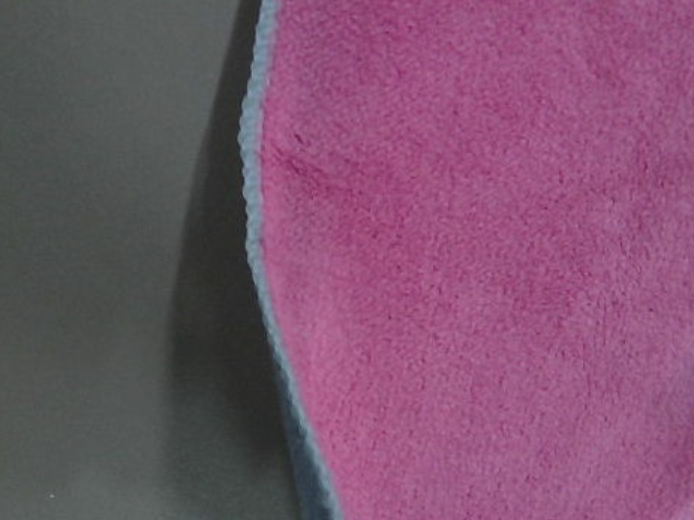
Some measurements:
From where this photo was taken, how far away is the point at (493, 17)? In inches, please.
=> 7.6 inches
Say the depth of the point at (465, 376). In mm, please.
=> 201 millimetres
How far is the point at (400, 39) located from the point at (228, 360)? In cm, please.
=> 9.5 centimetres
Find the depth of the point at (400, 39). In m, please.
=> 0.186 metres
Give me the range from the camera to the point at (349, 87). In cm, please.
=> 18.3 centimetres
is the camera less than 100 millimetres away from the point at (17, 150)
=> No
